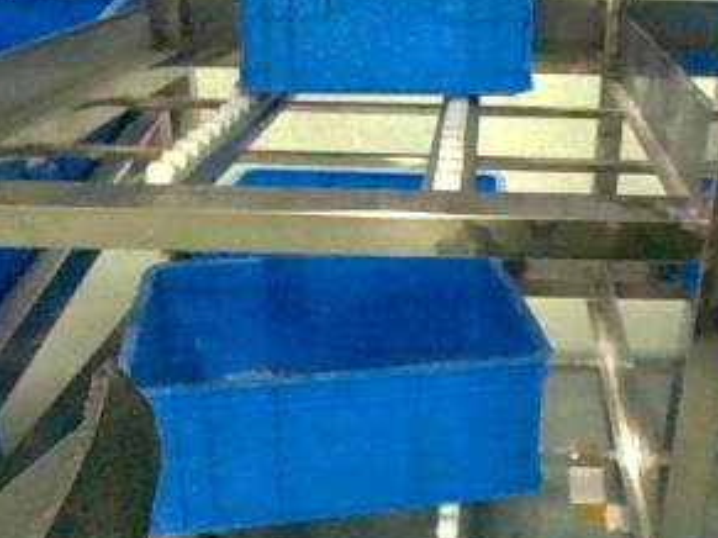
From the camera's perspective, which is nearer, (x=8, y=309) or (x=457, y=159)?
(x=457, y=159)

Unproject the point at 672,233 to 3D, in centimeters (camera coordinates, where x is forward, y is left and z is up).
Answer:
(71.4, -23.0, 2.6)

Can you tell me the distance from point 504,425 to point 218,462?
288 millimetres

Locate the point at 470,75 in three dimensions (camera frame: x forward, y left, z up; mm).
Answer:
(1018, -115, 200)

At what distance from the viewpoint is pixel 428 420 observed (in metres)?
1.027

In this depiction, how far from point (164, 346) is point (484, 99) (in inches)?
23.45

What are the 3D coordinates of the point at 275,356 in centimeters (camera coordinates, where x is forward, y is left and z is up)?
(130.1, 10.2, -11.0)

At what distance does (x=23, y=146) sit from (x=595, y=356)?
865mm

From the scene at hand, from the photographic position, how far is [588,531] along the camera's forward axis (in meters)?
1.360

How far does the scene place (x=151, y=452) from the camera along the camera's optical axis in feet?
0.346

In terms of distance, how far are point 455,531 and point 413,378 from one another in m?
0.176

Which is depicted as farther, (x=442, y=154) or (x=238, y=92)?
(x=238, y=92)

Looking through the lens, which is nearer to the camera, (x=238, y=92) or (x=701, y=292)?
(x=701, y=292)

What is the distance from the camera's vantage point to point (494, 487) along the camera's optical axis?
107.2cm

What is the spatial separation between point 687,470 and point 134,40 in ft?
2.925

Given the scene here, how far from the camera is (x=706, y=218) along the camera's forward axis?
71.7 cm

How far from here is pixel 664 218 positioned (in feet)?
2.343

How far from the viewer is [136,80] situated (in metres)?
1.287

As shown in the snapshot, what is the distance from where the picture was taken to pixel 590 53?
4.507 ft

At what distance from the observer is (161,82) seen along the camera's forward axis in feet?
4.422

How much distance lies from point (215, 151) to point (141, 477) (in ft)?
2.795
